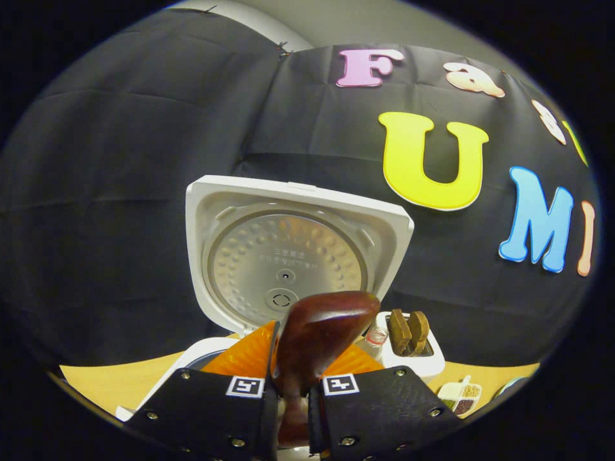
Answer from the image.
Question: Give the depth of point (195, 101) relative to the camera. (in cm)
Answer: 68.3 centimetres.

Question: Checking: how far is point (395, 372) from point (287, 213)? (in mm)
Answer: 169 millimetres.

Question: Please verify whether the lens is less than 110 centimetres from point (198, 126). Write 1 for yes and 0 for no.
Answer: 1

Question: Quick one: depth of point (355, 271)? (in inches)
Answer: 8.5 inches.

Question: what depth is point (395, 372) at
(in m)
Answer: 0.065 metres.

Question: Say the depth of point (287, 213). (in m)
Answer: 0.196 metres.

